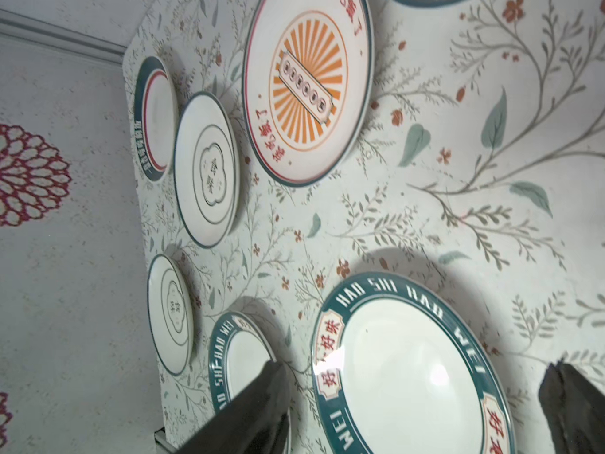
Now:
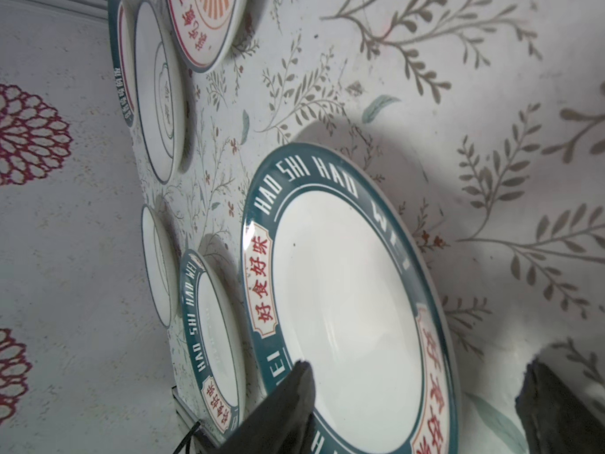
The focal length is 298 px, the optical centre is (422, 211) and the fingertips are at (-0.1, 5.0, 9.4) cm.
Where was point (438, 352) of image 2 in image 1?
[502, 426]
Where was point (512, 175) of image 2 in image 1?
[547, 325]
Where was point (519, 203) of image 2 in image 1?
[551, 341]
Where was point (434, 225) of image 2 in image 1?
[492, 340]
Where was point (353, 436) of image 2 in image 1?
out of view
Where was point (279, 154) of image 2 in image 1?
[373, 274]
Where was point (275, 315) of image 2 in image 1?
[339, 382]
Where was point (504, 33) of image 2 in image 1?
[545, 249]
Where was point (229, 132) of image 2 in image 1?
[293, 223]
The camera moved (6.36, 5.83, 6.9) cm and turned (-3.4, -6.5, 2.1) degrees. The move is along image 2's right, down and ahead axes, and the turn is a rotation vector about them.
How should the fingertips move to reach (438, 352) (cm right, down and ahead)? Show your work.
In image 1: (502, 426)
Lens distortion: small
Without the rotation = (502, 426) rotated by (3.4, 6.5, -2.1) degrees = (543, 404)
Parallax in x = 543 - 438 = 105 px
Pixels from centre = 543 - 422 = 121 px
Depth = (focal length * move right - pixels from centre * move ahead) / parallax = (298 * 6.36 - 121 * 6.9) / 105 = (1895.28 - 834.9) / 105 = 1060.38 / 105 = 10.1 cm
Right of the camera ~ 0.5 cm
Down from the camera ~ 4.5 cm
From the fingertips = (right, down, depth) - fingertips = (0.5, 4.5, 10.1) - (-0.1, 5.0, 9.4) = (0.6, -0.5, 0.7) cm
Between the fingers? maybe
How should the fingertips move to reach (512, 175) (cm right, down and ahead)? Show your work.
In image 1: (547, 325)
Lens distortion: small, but non-square pixels can throw off triangulation
Depth by eye ~ 9.4 cm
Right of the camera = (x - centre x) * depth / focal length = (512 - 422) * 9.4 / 298 = 2.8 cm
Down from the camera = (y - centre y) * depth / focal length = (175 - 211) * 9.4 / 298 = -1.1 cm
From the fingertips = (right, down, depth) - fingertips = (2.8, -1.1, 9.4) - (-0.1, 5.0, 9.4) = (2.9, -6.1, 0.0) cm
Between the fingers? no
